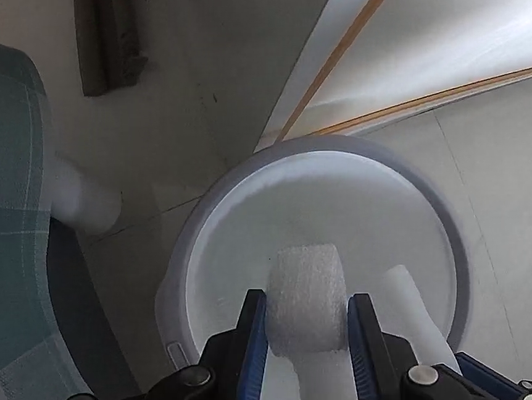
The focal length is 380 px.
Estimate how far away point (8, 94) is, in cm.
14.4
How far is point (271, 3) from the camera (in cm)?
14.3
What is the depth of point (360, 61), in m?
0.18
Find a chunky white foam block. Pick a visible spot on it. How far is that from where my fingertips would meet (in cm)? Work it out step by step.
Where the fingertips would meet: pixel (304, 310), depth ~ 13.1 cm
Chunky white foam block: pixel (307, 290), depth ~ 12.4 cm
Forward = object depth - fingertip depth = 12.4 - 13.1 = -0.7 cm
Right of the fingertips ~ 0.1 cm
Down from the fingertips ~ -0.9 cm
Total distance = sqrt(forward**2 + right**2 + down**2) = sqrt((-0.7)**2 + 0.1**2 + (-0.9)**2) = 1.1 cm
